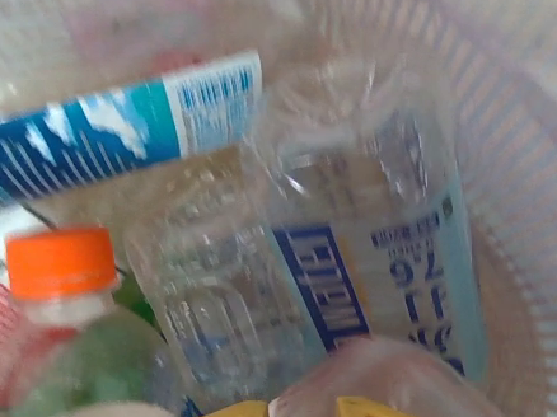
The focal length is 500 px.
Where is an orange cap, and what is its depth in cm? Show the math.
Location: (70, 261)
Opposite edges: (56, 230), (65, 295)
Apparent size = sqrt((65 - 56)^2 + (295 - 230)^2) = 66 px
True size ≈ 1.8 cm
Depth = focal length * true size / apparent size = 500 * 1.8 / 66 = 13.6 cm
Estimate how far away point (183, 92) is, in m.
0.14
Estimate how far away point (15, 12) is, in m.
0.17
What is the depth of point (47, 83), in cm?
20.7
